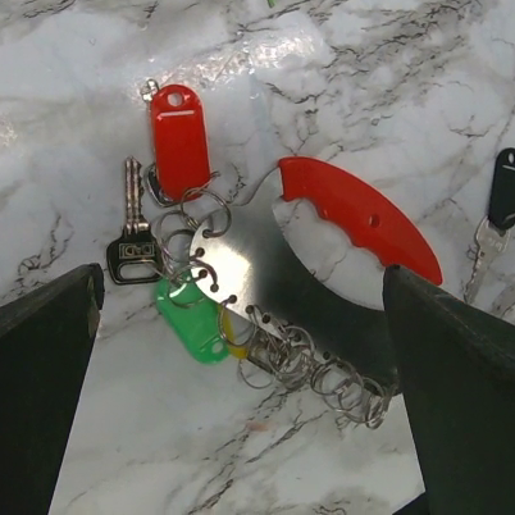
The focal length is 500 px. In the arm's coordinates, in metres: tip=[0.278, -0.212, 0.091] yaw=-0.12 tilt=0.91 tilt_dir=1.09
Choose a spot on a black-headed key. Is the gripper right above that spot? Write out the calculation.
Black-headed key: at (132, 236)
Going straight down, the gripper lands at: (176, 250)
Gap right in the picture ~ -0.018 m
Gap up in the picture ~ 0.007 m
Picture right, in the arm's axes = (cos(yaw), sin(yaw)) = (cos(-0.12), sin(-0.12)) = (0.993, -0.120)
Picture up, in the arm's axes = (-sin(yaw), cos(yaw)) = (0.120, 0.993)
Move = gap right * picture right + gap up * picture up = -0.018 * (0.993, -0.120) + 0.007 * (0.120, 0.993) = (-0.017, 0.009) m
Target = tip + move = (0.278, -0.212) + (-0.017, 0.009) = (0.261, -0.203) m
Length of the move = sqrt((-0.017)**2 + 0.009**2) = 0.019 m
Lined up (within 0.02 m)? 0.019 < 0.02, so yes
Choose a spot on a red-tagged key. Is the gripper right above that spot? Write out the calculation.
Red-tagged key: at (179, 140)
Going straight down, the gripper lands at: (176, 250)
Gap right in the picture ~ 0.001 m
Gap up in the picture ~ 0.047 m
Picture right, in the arm's axes = (cos(yaw), sin(yaw)) = (cos(-0.12), sin(-0.12)) = (0.993, -0.120)
Picture up, in the arm's axes = (-sin(yaw), cos(yaw)) = (0.120, 0.993)
Move = gap right * picture right + gap up * picture up = 0.001 * (0.993, -0.120) + 0.047 * (0.120, 0.993) = (0.007, 0.047) m
Target = tip + move = (0.278, -0.212) + (0.007, 0.047) = (0.285, -0.165) m
Length of the move = sqrt(0.007**2 + 0.047**2) = 0.048 m
Lined up (within 0.02 m)? 0.048 >= 0.02, so no
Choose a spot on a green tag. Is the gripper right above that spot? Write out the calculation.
Green tag: at (188, 319)
Going straight down, the gripper lands at: (176, 250)
Gap right in the picture ~ 0.006 m
Gap up in the picture ~ -0.031 m
Picture right, in the arm's axes = (cos(yaw), sin(yaw)) = (cos(-0.12), sin(-0.12)) = (0.993, -0.120)
Picture up, in the arm's axes = (-sin(yaw), cos(yaw)) = (0.120, 0.993)
Move = gap right * picture right + gap up * picture up = 0.006 * (0.993, -0.120) + (-0.031) * (0.120, 0.993) = (0.002, -0.032) m
Target = tip + move = (0.278, -0.212) + (0.002, -0.032) = (0.280, -0.244) m
Length of the move = sqrt(0.002**2 + (-0.032)**2) = 0.032 m
Lined up (within 0.02 m)? 0.032 >= 0.02, so no
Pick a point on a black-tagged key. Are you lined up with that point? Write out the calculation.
Black-tagged key: at (504, 188)
Going straight down, the gripper lands at: (176, 250)
Gap right in the picture ~ 0.194 m
Gap up in the picture ~ 0.025 m
Picture right, in the arm's axes = (cos(yaw), sin(yaw)) = (cos(-0.12), sin(-0.12)) = (0.993, -0.120)
Picture up, in the arm's axes = (-sin(yaw), cos(yaw)) = (0.120, 0.993)
Move = gap right * picture right + gap up * picture up = 0.194 * (0.993, -0.120) + 0.025 * (0.120, 0.993) = (0.196, 0.002) m
Target = tip + move = (0.278, -0.212) + (0.196, 0.002) = (0.474, -0.210) m
Length of the move = sqrt(0.196**2 + 0.002**2) = 0.196 m
Lined up (within 0.02 m)? 0.196 >= 0.02, so no
